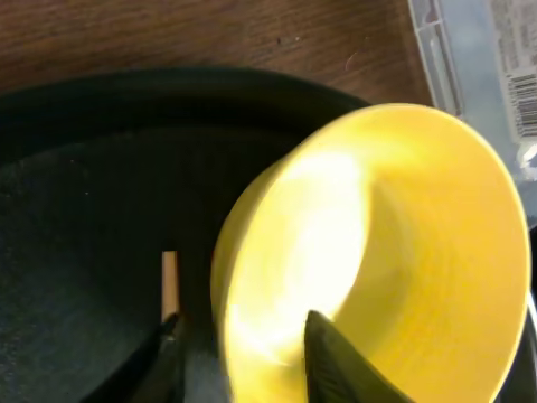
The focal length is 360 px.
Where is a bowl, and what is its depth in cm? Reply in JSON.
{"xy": [394, 234], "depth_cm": 15.3}
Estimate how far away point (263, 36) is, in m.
0.144
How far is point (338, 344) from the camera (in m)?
0.074
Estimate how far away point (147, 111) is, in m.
0.118
